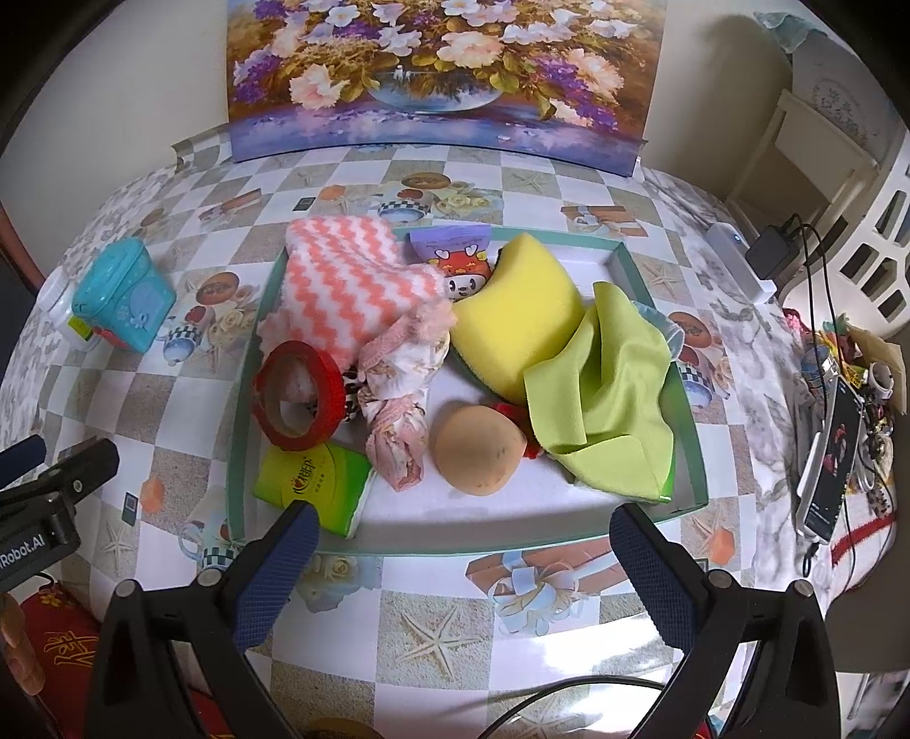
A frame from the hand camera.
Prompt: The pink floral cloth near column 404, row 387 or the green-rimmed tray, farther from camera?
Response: the green-rimmed tray

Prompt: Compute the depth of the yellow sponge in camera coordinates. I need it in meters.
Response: about 0.194 m

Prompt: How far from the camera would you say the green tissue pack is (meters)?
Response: about 0.175 m

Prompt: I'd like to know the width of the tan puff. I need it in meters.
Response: about 0.049 m

